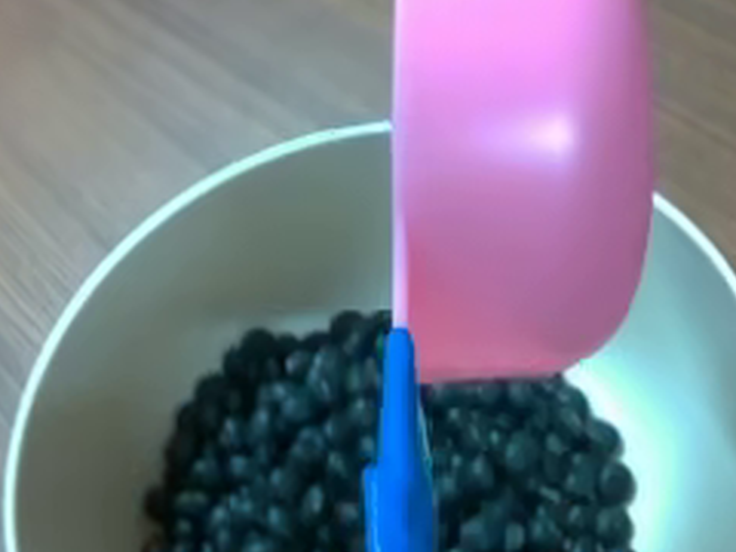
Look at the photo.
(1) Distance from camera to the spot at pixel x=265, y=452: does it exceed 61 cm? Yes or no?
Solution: No
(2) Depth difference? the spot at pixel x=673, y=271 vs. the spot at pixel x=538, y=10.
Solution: 9.7 cm
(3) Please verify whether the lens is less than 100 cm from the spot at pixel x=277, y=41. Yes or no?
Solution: Yes
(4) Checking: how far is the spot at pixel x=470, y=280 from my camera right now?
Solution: 13.3 cm
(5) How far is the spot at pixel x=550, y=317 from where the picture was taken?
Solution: 13.7 cm
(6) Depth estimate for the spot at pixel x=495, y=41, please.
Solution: 13.1 cm
